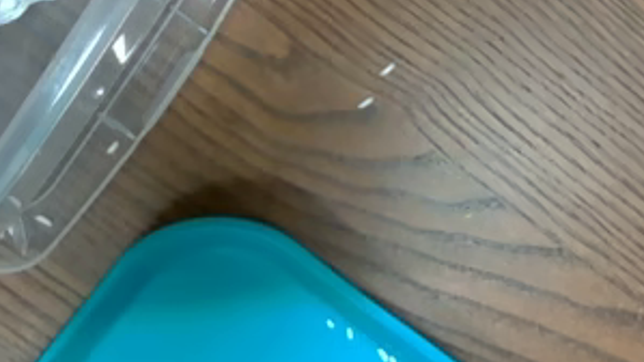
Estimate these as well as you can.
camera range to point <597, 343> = 281 millimeters
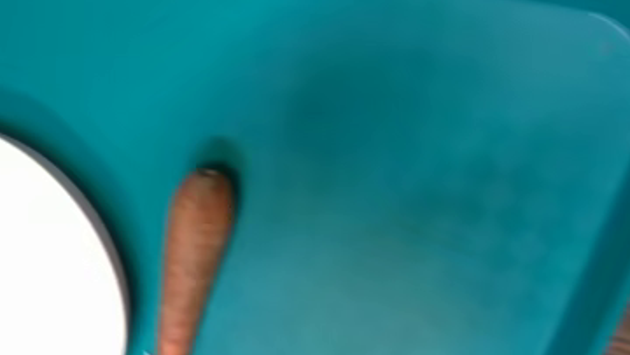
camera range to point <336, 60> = 239 millimeters
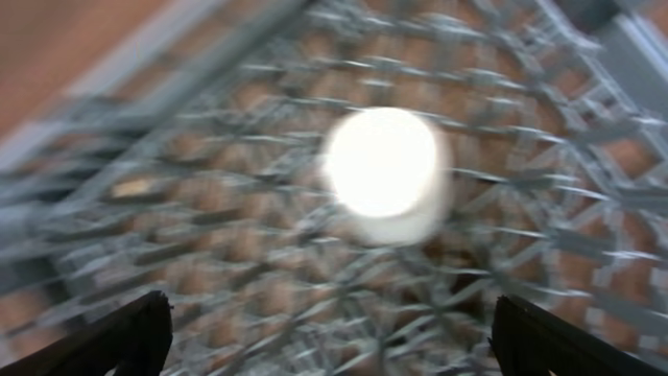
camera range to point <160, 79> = 260 millimeters
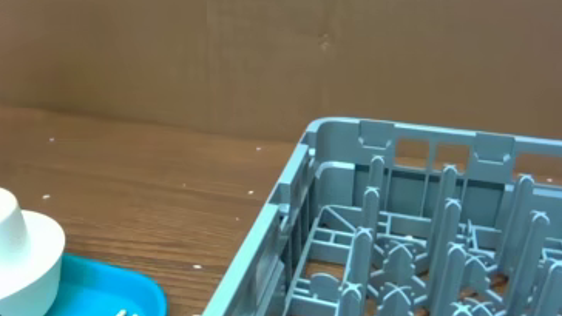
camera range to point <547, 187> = 393 millimeters
